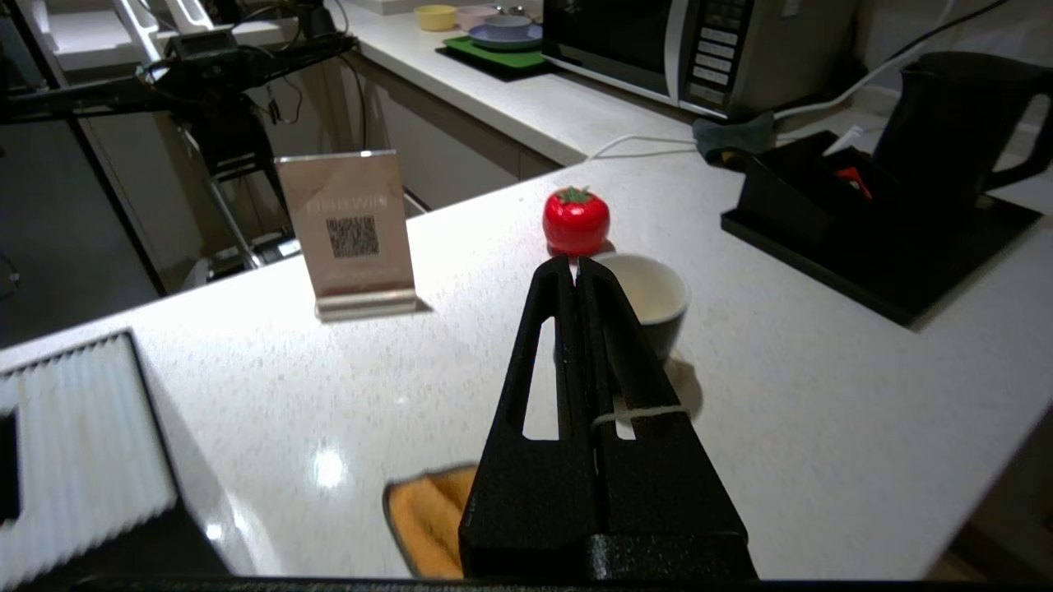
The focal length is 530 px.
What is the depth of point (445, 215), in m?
0.68
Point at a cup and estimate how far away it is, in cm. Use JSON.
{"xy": [656, 290], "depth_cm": 43.6}
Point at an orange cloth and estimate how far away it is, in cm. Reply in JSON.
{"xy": [425, 500], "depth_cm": 36.1}
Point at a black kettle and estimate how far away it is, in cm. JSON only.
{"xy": [971, 91], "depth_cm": 58.1}
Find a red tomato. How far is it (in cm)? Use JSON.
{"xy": [576, 220], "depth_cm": 57.4}
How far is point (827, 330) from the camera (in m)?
0.53
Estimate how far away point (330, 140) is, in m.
1.77
